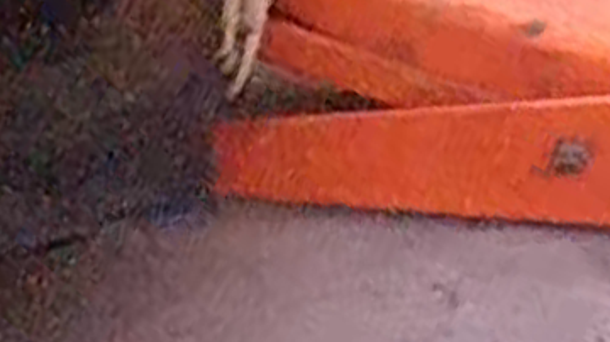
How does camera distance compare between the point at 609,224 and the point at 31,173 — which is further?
the point at 609,224

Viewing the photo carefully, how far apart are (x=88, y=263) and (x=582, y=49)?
1.248ft

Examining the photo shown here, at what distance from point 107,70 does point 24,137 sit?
0.169 ft

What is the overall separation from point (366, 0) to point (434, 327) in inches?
9.26

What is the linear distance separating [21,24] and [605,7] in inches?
17.74

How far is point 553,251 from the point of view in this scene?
90.7 cm

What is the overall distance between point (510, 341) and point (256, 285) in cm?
18.6

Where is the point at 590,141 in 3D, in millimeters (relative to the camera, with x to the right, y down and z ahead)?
(202, -22, 860)

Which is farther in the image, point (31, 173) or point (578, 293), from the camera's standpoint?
point (578, 293)

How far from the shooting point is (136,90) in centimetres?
56.9

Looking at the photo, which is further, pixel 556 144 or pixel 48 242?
pixel 556 144

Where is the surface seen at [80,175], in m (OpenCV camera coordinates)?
(-0.103, 0.002, 0.582)

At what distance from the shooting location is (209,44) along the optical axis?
554mm

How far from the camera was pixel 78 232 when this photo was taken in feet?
1.955

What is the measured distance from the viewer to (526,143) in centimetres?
88.1

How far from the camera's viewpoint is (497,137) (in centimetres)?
88.9

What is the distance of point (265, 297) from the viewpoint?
856 millimetres

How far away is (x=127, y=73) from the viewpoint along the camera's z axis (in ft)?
1.850

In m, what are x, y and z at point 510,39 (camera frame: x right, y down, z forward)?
(0.140, -0.090, 0.834)

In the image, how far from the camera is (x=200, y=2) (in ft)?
1.757

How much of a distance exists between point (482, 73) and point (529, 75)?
35 millimetres
